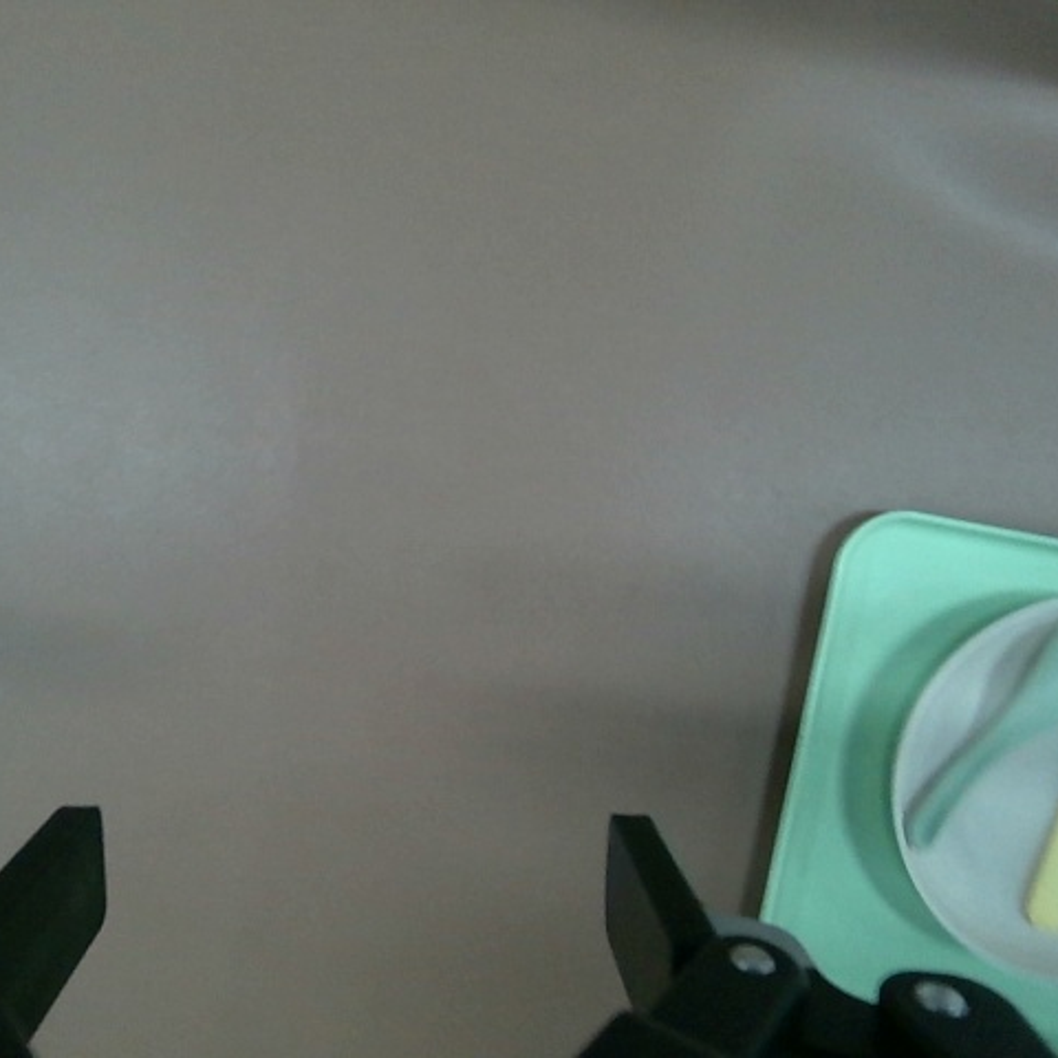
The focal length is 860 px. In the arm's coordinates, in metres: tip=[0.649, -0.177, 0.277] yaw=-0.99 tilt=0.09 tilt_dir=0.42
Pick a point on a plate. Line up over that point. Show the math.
Plate: pixel (973, 871)
Spot straight below the gripper: (384, 657)
Error right in the image ≈ 0.311 m
Error up in the image ≈ -0.120 m
Image right, in the arm's axes = (cos(yaw), sin(yaw)) = (cos(-0.99), sin(-0.99)) = (0.549, -0.836)
Image up, in the arm's axes = (-sin(yaw), cos(yaw)) = (0.836, 0.549)
Move = error right · image right + error up · image up = 0.311 · (0.549, -0.836) + (-0.120) · (0.836, 0.549) = (0.070, -0.326) m
Target = tip + move = (0.649, -0.177) + (0.070, -0.326) = (0.719, -0.503) m
Distance to move = √(0.070² + (-0.326)²) = 0.333 m
Lined up before moving (within 0.02 m)? 0.333 ≥ 0.02, so no
